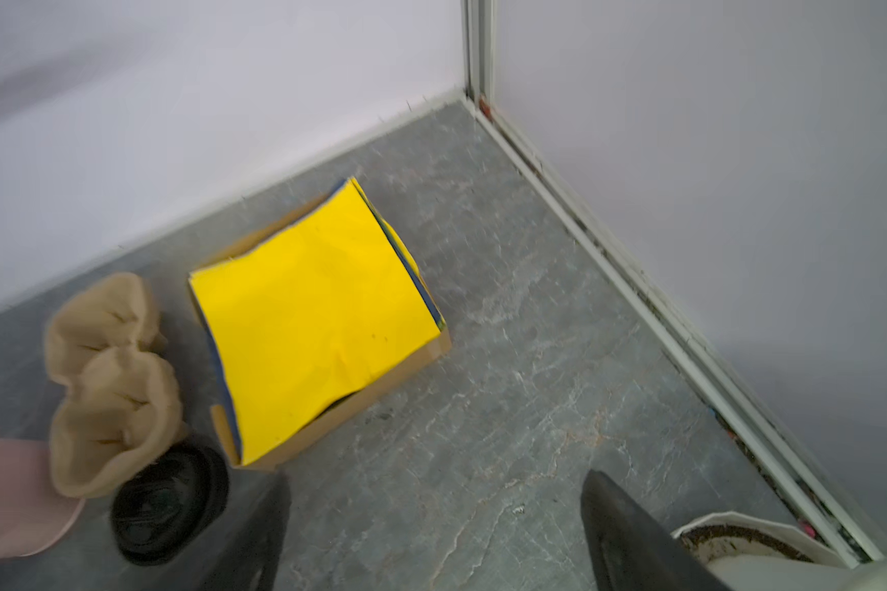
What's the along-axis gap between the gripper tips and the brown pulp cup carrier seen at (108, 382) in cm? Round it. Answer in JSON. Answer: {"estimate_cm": 19}
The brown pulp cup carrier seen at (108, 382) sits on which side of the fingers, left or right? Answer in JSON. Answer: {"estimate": "left"}
